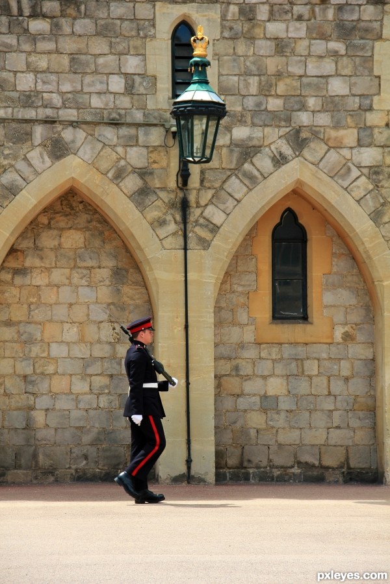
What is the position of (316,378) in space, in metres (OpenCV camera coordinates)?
(1.22, 0.88, 21.17)

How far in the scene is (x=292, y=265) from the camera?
2153cm

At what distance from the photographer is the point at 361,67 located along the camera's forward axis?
2084 cm

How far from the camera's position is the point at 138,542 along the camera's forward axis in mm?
13219

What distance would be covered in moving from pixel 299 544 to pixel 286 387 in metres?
7.93

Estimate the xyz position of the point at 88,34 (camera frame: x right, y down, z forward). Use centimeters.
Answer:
(-103, -250, 2033)

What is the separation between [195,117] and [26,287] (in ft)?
10.2

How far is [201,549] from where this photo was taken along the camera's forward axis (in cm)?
1276

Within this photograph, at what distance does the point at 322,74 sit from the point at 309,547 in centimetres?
866

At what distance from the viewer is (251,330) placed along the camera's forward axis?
21.2 metres

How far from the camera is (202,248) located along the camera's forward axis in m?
20.4

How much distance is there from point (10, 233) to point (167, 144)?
5.79 feet

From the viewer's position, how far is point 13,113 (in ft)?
65.8

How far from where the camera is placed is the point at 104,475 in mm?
20687

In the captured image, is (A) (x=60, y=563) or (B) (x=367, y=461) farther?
(B) (x=367, y=461)

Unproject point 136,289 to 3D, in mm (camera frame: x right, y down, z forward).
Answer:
(-582, -23, 20984)

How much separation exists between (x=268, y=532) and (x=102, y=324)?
7078mm

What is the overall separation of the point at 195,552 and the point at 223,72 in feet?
28.8

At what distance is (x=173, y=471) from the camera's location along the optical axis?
20062 mm

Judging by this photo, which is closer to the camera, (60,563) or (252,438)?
(60,563)
